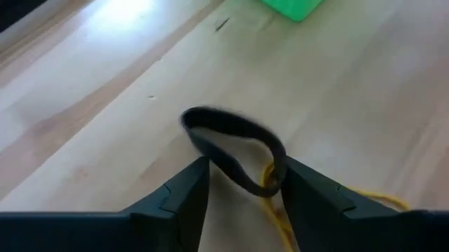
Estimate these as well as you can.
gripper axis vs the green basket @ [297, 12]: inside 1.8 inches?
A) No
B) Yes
A)

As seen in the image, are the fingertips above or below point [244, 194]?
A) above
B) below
A)

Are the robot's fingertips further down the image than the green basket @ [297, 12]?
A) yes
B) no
A)

